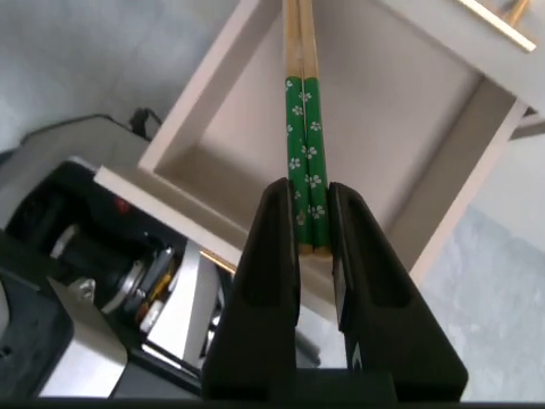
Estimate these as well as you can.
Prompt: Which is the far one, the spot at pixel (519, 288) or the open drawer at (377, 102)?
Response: the spot at pixel (519, 288)

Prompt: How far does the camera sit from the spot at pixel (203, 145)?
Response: 55.9cm

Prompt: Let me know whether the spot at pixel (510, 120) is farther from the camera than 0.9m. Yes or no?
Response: no

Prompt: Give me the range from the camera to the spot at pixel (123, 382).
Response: 29.3cm

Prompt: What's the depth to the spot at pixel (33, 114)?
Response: 91.4cm

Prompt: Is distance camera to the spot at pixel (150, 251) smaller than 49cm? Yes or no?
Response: no

